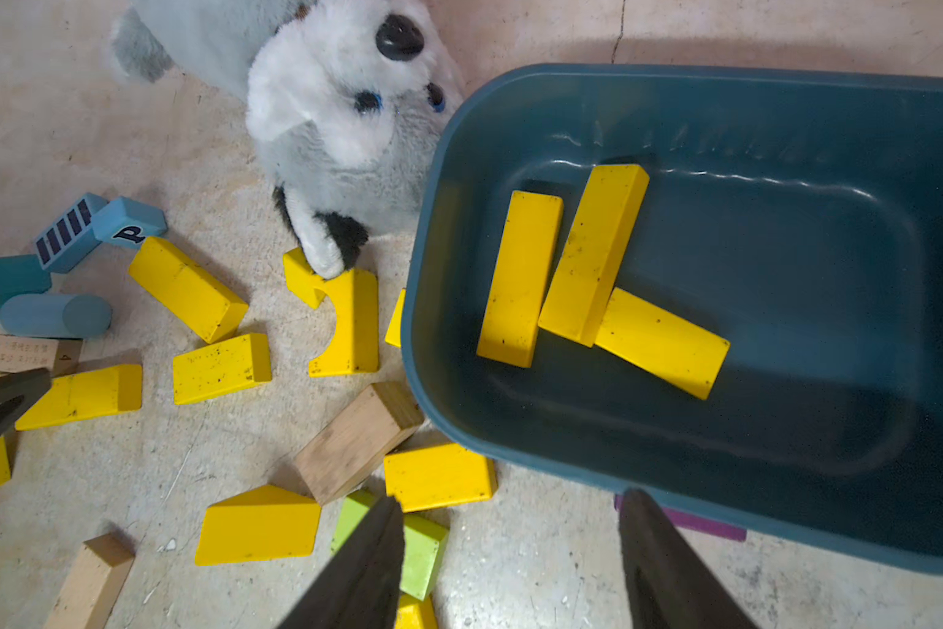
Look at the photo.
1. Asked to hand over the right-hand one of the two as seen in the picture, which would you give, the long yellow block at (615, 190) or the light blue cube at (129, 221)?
The long yellow block
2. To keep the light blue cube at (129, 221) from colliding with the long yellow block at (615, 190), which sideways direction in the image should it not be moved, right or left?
Right
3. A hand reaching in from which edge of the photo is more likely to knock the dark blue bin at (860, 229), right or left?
Right
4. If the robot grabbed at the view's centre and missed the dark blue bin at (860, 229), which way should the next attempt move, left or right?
Right
